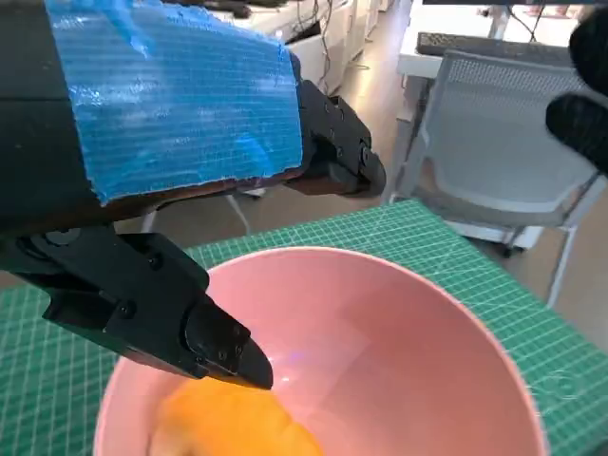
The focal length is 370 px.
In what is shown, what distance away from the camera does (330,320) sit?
267 millimetres

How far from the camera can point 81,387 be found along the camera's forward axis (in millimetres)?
270

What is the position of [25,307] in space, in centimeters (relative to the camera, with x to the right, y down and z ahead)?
(-24.6, 6.8, 32.6)

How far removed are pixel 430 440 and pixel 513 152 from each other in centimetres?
86.0

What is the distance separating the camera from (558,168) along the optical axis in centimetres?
89.1

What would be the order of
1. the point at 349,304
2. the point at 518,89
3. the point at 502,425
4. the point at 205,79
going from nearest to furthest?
the point at 205,79, the point at 502,425, the point at 349,304, the point at 518,89

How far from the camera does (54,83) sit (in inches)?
1.93

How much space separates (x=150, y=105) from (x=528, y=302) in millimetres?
393

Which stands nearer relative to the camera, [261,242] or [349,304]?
[349,304]

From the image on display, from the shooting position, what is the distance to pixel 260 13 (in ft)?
3.915

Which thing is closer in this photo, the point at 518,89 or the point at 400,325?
the point at 400,325

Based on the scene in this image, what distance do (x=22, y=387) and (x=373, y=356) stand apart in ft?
0.837

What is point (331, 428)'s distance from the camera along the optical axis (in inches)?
9.55

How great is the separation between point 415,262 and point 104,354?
304 mm

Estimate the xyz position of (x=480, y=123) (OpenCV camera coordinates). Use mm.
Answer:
(417, -250, 870)

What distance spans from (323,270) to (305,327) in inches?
1.72

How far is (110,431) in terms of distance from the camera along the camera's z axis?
149 mm

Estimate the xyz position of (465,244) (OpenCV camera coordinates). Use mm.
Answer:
(188, 16, 428)

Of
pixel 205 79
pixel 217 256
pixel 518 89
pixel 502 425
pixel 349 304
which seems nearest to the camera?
pixel 205 79

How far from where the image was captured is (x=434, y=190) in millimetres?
1011

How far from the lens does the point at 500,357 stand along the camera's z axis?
0.656 ft

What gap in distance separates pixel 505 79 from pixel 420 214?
20.90 inches

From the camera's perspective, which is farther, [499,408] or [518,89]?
[518,89]
